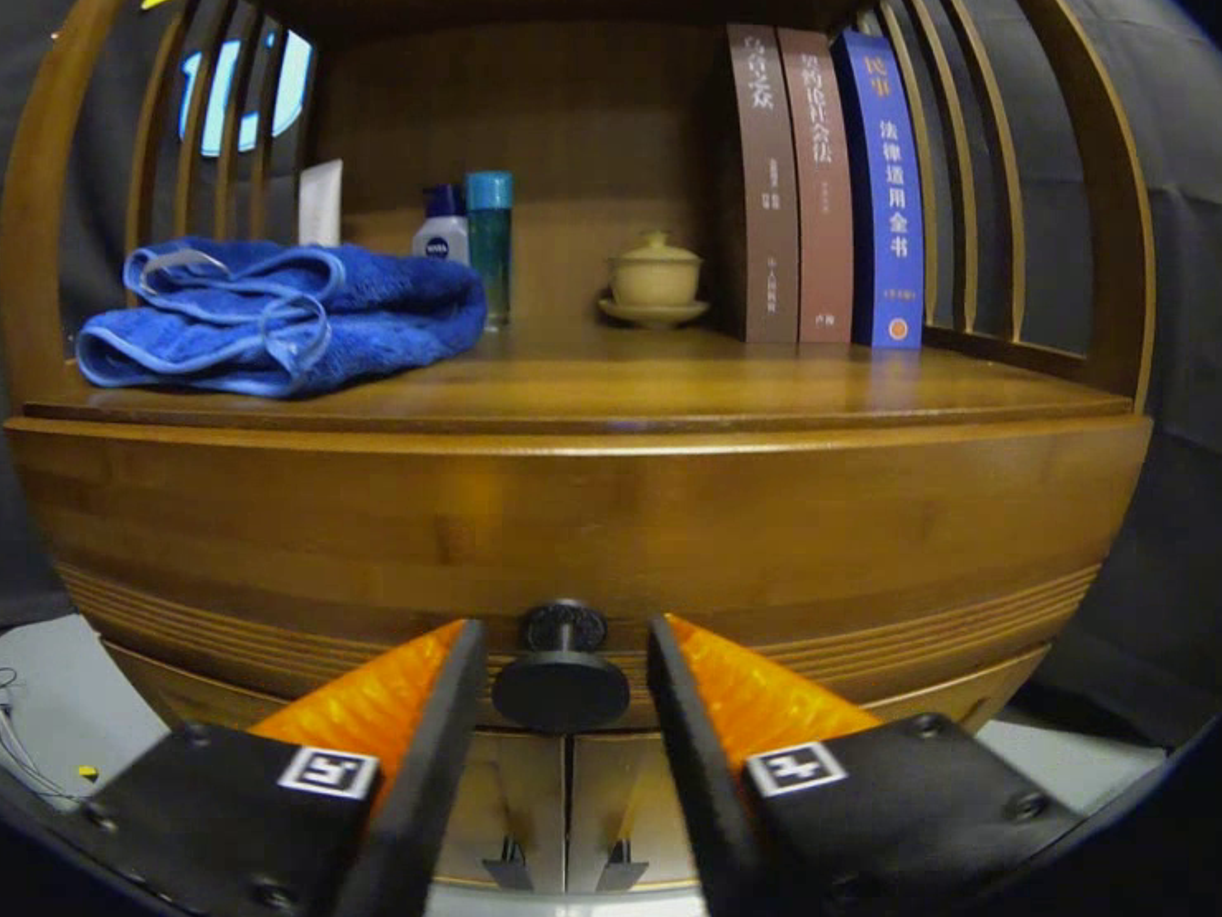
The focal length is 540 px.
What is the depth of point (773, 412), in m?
0.158
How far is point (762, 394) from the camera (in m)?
0.182
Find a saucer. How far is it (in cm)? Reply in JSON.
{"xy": [676, 313], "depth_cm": 39.7}
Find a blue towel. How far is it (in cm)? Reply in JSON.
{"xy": [279, 321], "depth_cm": 19.5}
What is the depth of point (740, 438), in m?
0.149
